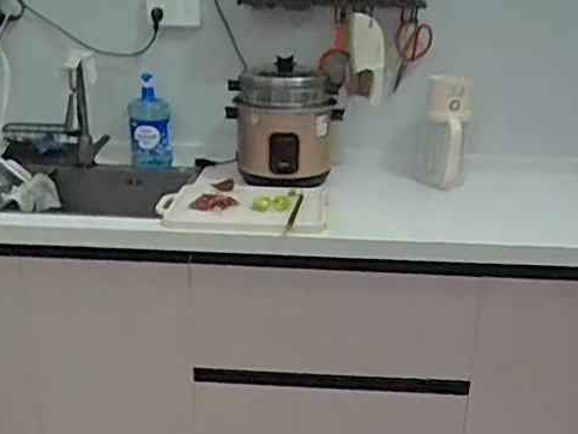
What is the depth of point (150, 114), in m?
1.833
